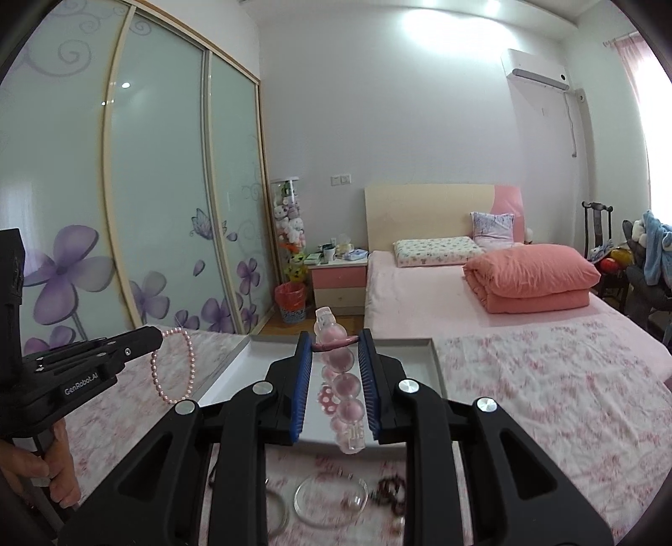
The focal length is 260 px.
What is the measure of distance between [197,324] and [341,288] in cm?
114.2

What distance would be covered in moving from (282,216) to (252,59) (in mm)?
1634

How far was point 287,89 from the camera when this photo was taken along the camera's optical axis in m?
1.970

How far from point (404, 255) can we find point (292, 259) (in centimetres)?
95.5

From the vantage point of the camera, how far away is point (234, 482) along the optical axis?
3.9 centimetres

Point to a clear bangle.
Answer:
(330, 498)

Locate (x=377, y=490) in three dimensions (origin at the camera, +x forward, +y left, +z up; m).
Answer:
(0.184, -0.041, -0.212)

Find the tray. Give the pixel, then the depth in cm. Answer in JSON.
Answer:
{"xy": [433, 361], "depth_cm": 35.3}

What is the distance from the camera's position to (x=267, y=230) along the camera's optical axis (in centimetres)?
228.5

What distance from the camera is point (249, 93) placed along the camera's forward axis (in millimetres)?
1839

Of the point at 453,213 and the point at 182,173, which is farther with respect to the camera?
the point at 453,213

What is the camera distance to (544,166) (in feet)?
5.840

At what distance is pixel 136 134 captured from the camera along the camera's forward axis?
0.817 metres

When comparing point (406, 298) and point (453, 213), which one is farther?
point (453, 213)

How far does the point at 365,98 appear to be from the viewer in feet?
6.276

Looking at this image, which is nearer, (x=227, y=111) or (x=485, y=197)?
(x=227, y=111)

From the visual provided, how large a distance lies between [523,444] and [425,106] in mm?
2477

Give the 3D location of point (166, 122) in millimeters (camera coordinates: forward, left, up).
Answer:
(999, 912, 807)

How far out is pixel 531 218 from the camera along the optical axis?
1.964 metres

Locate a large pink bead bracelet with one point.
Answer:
[342,387]
